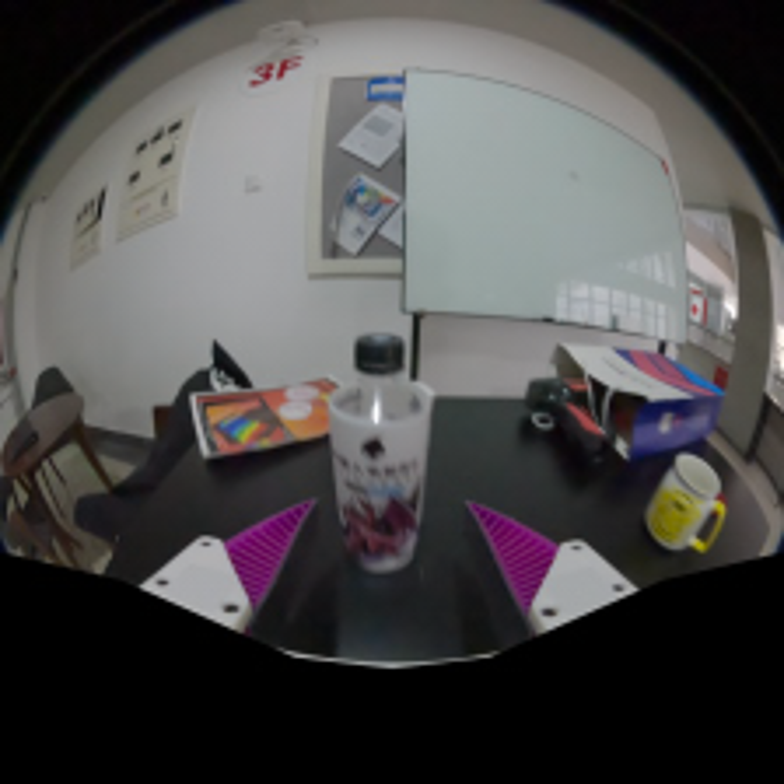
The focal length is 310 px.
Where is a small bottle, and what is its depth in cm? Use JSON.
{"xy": [379, 425], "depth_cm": 17.1}
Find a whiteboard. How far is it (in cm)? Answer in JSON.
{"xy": [519, 201], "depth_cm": 69.3}
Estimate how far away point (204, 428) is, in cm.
40.8
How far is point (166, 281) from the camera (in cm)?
114.2
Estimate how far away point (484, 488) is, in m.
0.332
